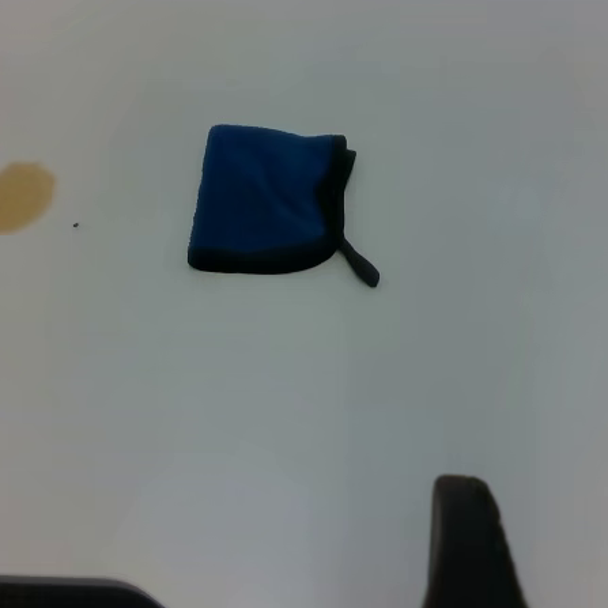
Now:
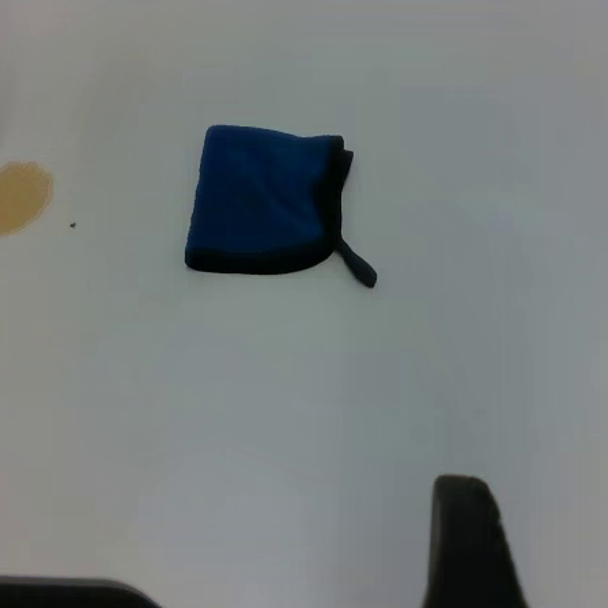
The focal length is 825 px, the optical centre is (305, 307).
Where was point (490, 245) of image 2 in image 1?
[493, 244]
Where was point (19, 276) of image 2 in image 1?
[22, 276]
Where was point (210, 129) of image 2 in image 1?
[212, 129]
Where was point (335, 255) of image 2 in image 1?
[338, 254]
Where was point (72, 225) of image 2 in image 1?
[75, 225]
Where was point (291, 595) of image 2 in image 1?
[294, 594]
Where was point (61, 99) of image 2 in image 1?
[65, 99]
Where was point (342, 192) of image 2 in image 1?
[344, 191]
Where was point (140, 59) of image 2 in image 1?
[143, 59]
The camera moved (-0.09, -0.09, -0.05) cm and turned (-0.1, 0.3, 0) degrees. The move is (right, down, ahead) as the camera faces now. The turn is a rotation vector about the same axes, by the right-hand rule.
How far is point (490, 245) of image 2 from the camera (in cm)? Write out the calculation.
Match in image 1: (493, 244)
Lens distortion: small
Corrected for the turn = (493, 244) rotated by (0.1, -0.3, 0) degrees = (488, 243)
Disparity in x = 488 − 490 = -2 px, too small to triangulate
Estimated depth ≈ 57.7 cm
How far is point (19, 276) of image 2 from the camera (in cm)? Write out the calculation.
Match in image 1: (22, 276)
Lens distortion: small
Corrected for the turn = (22, 276) rotated by (0.1, -0.3, 0) degrees = (17, 275)
Disparity in x = 17 − 19 = -2 px, too small to triangulate
Estimated depth ≈ 56.4 cm
